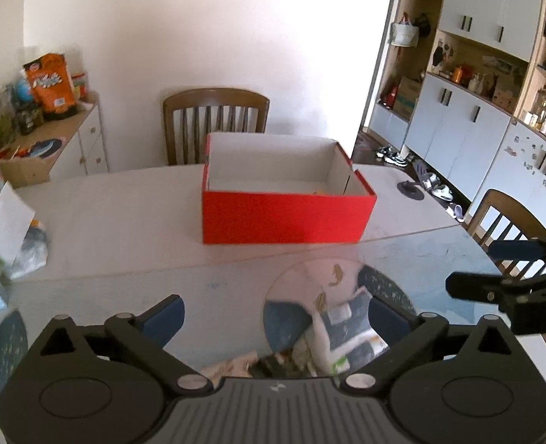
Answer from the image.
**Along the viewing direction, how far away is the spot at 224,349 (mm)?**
330

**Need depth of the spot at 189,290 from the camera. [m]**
0.391

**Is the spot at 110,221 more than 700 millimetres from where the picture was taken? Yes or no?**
no

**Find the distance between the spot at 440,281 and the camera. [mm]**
465

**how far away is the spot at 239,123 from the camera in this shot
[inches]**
48.5

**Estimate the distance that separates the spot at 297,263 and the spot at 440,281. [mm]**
279

